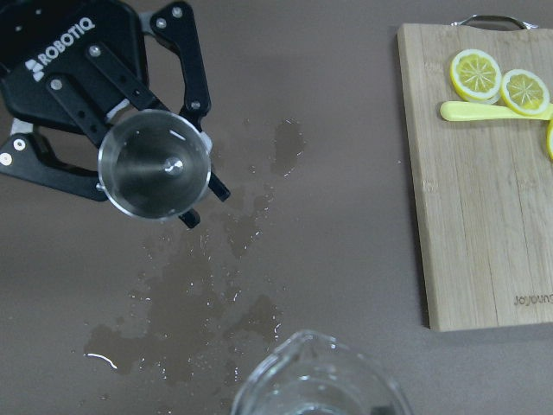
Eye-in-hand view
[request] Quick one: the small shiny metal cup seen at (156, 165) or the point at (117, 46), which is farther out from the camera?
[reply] the point at (117, 46)
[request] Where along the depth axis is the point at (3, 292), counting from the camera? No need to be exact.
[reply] 14 inches
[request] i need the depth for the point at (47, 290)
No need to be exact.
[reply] 14 inches
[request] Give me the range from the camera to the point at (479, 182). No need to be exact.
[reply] 17 inches
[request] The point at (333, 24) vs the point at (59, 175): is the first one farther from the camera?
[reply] yes
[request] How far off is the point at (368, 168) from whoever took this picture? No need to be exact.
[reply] 17 inches
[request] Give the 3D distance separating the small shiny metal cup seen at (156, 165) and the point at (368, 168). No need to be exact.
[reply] 11 inches
